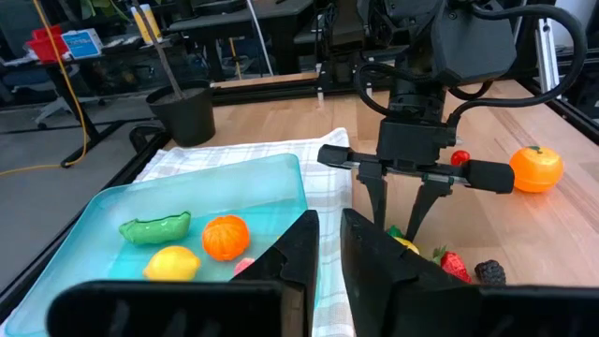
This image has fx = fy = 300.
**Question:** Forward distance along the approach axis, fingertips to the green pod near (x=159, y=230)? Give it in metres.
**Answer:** Roughly 0.218 metres ahead of the tips.

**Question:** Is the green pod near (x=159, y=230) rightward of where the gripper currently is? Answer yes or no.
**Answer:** No.

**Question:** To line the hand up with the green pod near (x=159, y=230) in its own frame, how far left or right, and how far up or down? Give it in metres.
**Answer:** You'd move 0.182 metres left and 0.134 metres down.

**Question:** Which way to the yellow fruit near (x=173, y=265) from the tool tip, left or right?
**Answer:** Left for the yellow fruit near (x=173, y=265).

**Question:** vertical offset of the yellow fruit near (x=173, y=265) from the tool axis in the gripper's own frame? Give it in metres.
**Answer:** Shift 0.135 metres down.

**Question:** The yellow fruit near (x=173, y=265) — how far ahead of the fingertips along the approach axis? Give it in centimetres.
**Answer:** Around 15.3 centimetres forward.

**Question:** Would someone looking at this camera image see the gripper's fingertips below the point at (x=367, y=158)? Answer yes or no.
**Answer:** Yes.

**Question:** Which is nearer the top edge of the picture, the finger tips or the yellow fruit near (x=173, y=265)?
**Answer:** The finger tips are closer to the top edge than the yellow fruit near (x=173, y=265).

